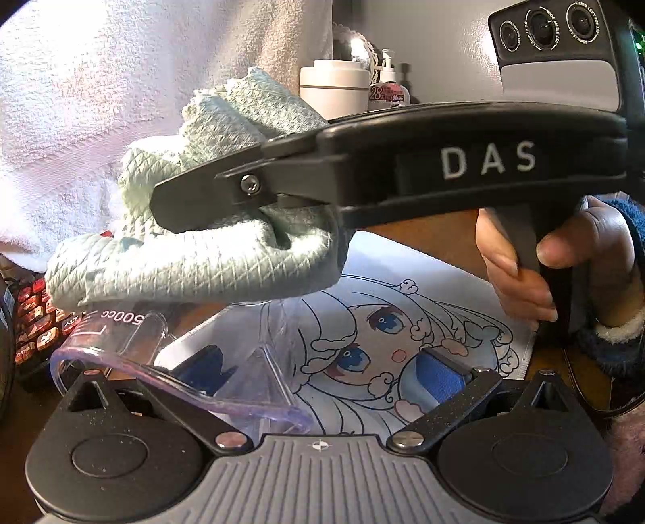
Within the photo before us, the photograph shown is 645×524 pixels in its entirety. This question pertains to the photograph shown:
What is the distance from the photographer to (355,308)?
7.77 inches

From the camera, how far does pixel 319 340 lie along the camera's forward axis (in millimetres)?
177

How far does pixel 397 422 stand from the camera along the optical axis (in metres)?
0.133

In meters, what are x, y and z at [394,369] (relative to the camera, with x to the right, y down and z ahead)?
(0.041, 0.054, 0.160)

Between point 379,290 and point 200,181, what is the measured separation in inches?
6.02

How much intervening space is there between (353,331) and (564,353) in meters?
0.153

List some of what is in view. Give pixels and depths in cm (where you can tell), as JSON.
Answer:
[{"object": "cartoon girl", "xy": [395, 330], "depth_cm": 18.3}, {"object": "pale green quilted cloth", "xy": [193, 250]}, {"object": "clear plastic measuring cup", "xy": [133, 343]}]

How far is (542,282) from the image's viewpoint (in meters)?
0.120

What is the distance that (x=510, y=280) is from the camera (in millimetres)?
131

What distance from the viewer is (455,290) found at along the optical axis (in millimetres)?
211

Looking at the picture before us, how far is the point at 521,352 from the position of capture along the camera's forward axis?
6.37 inches

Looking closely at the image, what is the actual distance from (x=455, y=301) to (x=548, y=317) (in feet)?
0.253

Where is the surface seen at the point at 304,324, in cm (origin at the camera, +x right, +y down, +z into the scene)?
(-1.1, 3.1, 18.6)

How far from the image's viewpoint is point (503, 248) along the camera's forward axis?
0.125 m

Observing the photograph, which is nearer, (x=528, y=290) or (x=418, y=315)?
(x=528, y=290)

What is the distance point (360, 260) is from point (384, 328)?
0.070 meters
